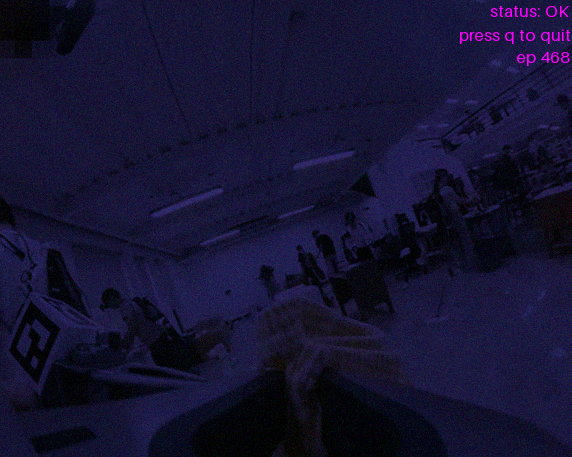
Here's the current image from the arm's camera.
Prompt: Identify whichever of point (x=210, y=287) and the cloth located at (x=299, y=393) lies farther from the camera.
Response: Point (x=210, y=287).

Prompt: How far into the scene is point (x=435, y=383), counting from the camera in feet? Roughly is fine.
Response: 3 ft.

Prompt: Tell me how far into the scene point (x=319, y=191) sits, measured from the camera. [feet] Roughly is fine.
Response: 17 ft.

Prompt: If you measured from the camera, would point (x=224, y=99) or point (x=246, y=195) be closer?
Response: Point (x=224, y=99).

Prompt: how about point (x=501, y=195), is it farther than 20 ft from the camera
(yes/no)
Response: No.

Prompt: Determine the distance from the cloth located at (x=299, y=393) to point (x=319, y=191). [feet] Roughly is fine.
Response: 17 ft.

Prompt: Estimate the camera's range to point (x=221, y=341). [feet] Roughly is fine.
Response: 12 ft.

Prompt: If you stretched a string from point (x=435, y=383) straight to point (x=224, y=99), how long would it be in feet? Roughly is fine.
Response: 10 ft.

